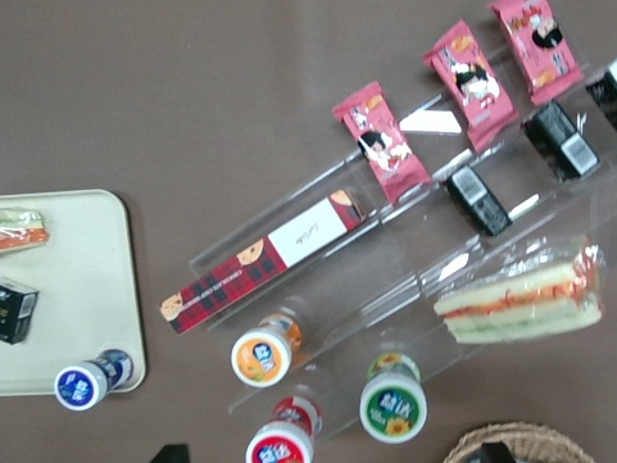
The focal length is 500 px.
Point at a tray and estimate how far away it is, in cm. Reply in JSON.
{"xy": [81, 273], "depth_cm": 64.0}
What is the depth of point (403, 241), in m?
0.61
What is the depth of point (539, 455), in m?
0.60
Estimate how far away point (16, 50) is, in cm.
61.1
